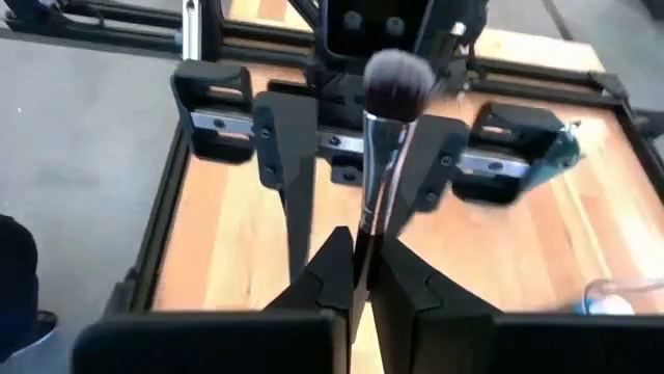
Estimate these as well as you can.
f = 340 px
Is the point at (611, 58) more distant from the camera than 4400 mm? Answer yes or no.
no
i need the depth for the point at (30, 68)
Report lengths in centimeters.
approx. 146.8 cm
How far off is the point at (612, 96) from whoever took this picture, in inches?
approx. 24.2 in
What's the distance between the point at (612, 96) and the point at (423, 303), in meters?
approx. 0.772 m
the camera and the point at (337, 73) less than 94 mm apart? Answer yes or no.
no
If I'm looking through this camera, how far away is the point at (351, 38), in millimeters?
approx. 159 mm
